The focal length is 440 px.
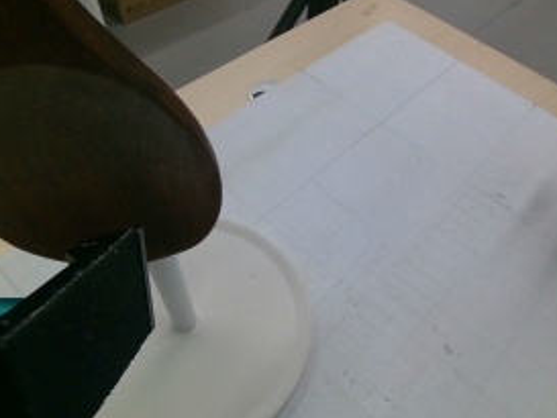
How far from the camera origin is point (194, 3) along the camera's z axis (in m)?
1.773

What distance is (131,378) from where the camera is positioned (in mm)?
336

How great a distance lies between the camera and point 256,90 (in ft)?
1.896

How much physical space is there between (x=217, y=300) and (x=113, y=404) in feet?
0.349

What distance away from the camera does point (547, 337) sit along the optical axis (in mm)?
381

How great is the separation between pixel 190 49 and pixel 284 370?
4.792 ft

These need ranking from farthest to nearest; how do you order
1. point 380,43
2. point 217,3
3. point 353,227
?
point 217,3 → point 380,43 → point 353,227

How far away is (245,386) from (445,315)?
18.9 centimetres

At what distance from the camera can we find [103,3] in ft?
5.519

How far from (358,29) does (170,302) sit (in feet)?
1.733

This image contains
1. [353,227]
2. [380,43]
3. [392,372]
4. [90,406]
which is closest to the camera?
[90,406]

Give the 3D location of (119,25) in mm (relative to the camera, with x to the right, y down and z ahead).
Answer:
(-562, -655, 1652)

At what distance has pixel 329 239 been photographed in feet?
1.415

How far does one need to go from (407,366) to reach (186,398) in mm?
179

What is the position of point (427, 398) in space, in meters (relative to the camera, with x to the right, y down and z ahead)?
(0.121, 0.155, 0.346)

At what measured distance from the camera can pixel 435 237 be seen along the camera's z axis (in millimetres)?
440

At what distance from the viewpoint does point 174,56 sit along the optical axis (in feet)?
5.158

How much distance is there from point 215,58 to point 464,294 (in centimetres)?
138.3

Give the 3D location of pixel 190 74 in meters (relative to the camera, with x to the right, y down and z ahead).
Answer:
(-0.288, -0.448, 1.522)

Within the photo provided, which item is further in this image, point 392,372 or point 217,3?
point 217,3

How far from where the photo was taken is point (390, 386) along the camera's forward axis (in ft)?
1.150

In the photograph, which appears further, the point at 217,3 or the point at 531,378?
the point at 217,3
